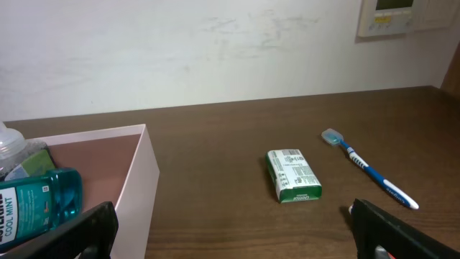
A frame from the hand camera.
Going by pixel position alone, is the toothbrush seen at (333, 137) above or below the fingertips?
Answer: above
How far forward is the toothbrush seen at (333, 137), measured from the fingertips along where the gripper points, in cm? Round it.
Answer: 31 centimeters
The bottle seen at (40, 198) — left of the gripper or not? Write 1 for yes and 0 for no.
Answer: 1
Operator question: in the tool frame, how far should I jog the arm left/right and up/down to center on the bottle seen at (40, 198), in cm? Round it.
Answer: left 22 centimeters, down 11 centimeters
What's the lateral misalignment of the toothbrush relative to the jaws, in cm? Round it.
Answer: right 19 centimeters
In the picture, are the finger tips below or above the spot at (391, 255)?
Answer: above
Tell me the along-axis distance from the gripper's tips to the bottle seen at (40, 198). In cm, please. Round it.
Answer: 14 centimeters
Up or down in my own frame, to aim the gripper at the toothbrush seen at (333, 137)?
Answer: down
